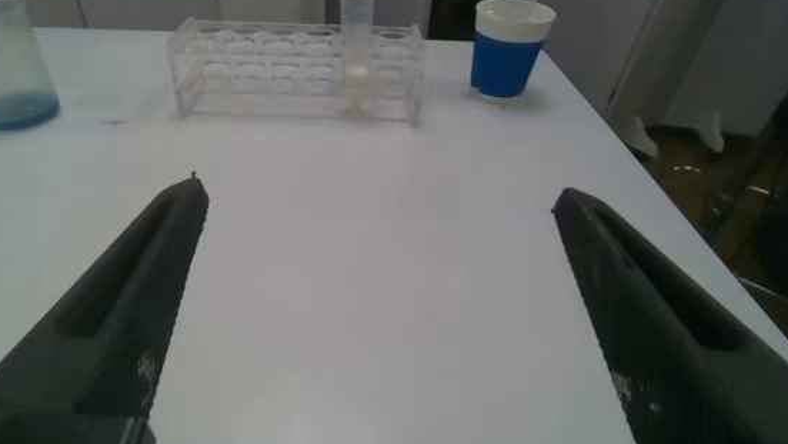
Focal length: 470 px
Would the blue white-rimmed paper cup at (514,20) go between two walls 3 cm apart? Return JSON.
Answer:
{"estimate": false}
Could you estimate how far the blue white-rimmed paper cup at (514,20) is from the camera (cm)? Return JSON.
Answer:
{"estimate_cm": 45.4}
